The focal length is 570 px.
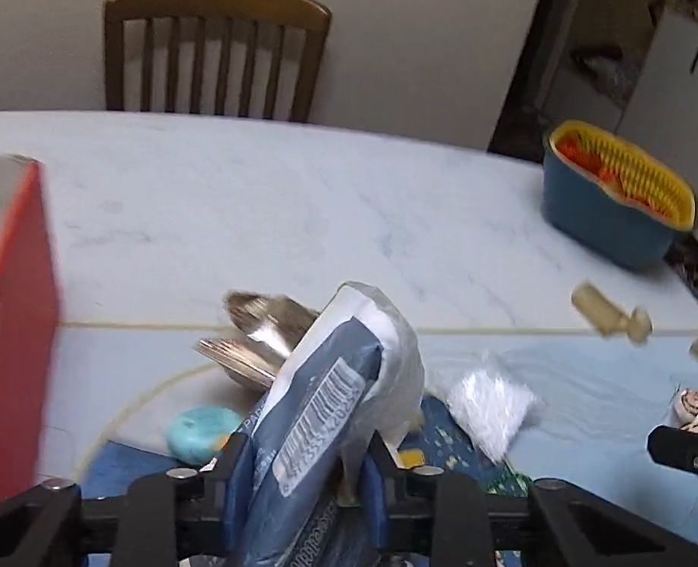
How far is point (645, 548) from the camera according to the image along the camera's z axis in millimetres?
70

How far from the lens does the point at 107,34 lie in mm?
939

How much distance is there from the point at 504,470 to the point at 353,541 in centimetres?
20.7

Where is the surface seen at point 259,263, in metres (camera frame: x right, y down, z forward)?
(-0.064, -0.014, 0.405)

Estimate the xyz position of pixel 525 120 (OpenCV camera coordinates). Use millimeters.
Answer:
(958, -880, 2876)

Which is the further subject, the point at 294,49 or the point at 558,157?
the point at 294,49

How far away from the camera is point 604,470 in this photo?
1.069ft

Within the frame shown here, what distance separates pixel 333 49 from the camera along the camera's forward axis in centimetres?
119.8

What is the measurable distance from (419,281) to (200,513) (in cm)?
34.6

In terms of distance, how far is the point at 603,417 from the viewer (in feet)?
1.187

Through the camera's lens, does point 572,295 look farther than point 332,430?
Yes

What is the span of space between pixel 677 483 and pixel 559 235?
280 millimetres

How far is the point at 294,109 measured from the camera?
1173 millimetres

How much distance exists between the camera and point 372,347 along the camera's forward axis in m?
0.131

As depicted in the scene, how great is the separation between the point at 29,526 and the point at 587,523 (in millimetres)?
95

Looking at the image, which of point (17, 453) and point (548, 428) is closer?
point (17, 453)

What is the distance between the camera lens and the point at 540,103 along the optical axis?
302.7 cm

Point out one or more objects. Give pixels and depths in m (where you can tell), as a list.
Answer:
- plush [694, 408]: 0.242 m
- open red box [6, 359]: 0.203 m
- silver foil pack [261, 328]: 0.288 m
- yellow strainer [623, 194]
- white tuft [492, 403]: 0.321 m
